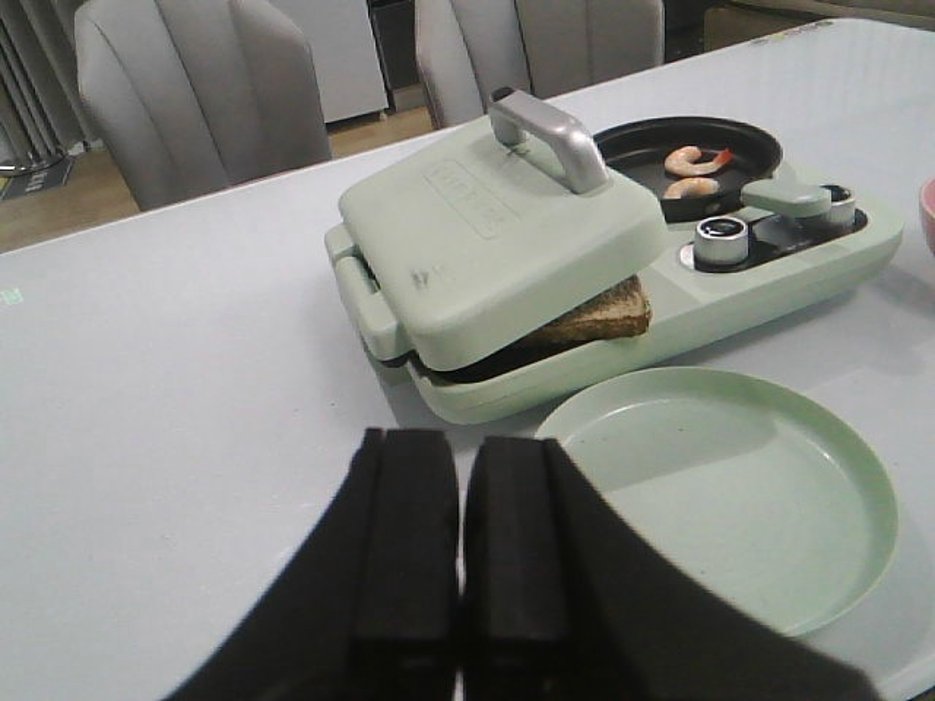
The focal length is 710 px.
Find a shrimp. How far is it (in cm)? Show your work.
Pixel: (680, 161)
Endpoints: (665, 161), (729, 161)
Size in pixels = 729 − 665 = 64 px
True size ≈ 5.1 cm
Depth = focal length × true size / size in pixels = 710 × 5.1 / 64 = 56.6 cm
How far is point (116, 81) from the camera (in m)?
1.474
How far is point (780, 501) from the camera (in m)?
0.375
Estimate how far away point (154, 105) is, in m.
1.550
